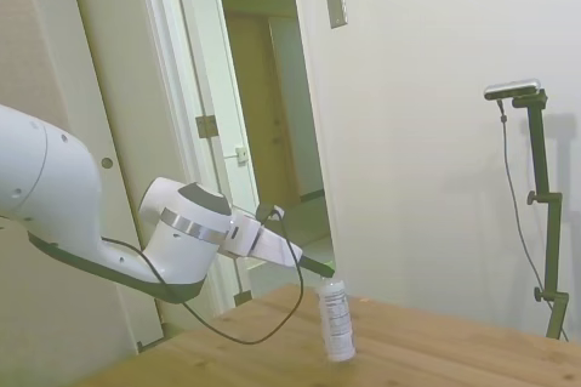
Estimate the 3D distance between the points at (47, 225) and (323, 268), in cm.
46.6
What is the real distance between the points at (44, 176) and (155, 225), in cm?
28.4
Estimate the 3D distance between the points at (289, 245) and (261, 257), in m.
0.05
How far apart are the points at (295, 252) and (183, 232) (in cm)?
18.0
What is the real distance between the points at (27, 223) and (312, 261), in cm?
45.6
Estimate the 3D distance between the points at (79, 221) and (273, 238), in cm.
29.5
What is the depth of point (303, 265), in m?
0.87
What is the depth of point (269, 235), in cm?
77.7
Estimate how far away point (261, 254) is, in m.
0.77
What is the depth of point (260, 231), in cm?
78.6
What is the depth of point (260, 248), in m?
0.78
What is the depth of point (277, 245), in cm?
77.9
